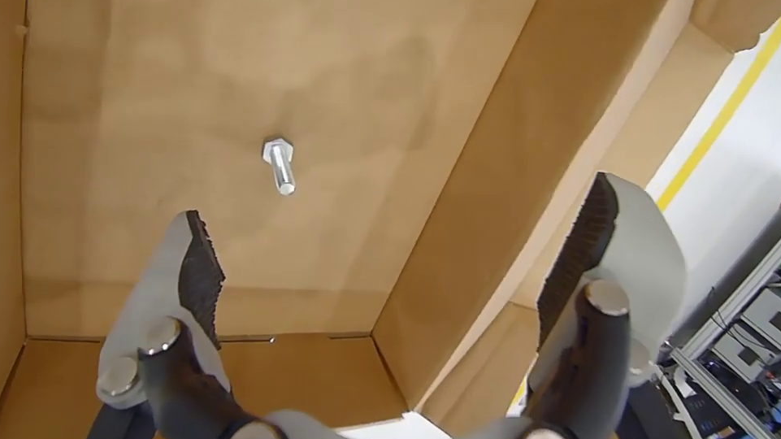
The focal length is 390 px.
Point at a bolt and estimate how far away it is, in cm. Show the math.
Position in the image: (279, 165)
Edges: (277, 137), (279, 193)
Span in pixels = sqrt((279 - 277)^2 + (193 - 137)^2) = 56 px
Actual span ≈ 2.7 cm
Distance = focal length * actual span / span in pixels = 390 * 2.7 / 56 = 18.8 cm
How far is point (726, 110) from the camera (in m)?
1.468
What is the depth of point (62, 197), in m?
0.164
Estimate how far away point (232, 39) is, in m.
0.159
